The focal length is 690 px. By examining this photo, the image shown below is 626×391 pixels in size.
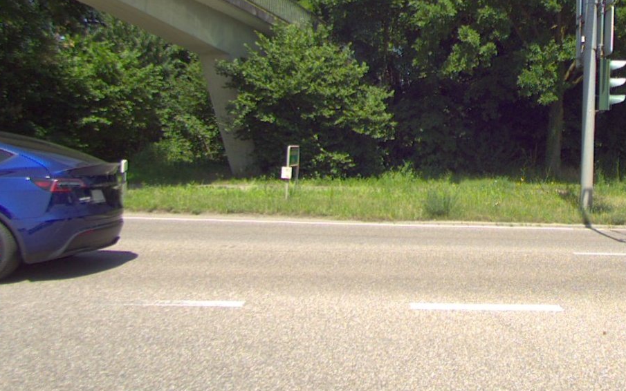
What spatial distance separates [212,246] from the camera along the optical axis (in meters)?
10.2

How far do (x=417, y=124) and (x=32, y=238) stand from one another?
1745cm

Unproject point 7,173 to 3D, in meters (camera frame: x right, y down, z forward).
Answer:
(-3.12, -0.25, 7.85)

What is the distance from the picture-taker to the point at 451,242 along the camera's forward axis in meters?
10.7

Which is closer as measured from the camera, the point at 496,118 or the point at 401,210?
the point at 401,210

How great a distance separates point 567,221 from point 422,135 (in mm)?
9964

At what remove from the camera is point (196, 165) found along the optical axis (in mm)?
25205

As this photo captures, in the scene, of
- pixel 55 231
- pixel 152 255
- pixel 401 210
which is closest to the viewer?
pixel 55 231

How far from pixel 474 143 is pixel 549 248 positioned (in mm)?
15130

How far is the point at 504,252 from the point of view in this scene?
9.54 metres

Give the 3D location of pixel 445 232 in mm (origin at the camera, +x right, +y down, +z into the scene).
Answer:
(2337, 637, 12007)

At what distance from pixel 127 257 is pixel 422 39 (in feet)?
45.0

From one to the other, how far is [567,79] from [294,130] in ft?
31.3

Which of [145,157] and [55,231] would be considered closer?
[55,231]

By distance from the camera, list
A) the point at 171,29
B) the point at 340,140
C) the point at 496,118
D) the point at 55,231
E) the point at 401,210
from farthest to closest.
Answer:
1. the point at 496,118
2. the point at 340,140
3. the point at 171,29
4. the point at 401,210
5. the point at 55,231

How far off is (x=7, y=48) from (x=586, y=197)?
27719 millimetres

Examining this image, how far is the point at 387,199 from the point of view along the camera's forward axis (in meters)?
15.0

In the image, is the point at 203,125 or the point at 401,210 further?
the point at 203,125

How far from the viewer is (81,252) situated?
793cm

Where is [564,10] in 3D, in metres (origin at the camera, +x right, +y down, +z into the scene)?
(8.42, -6.00, 21.77)

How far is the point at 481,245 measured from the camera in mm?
10196

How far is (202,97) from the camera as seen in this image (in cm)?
2948

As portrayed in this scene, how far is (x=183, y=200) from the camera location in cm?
1522
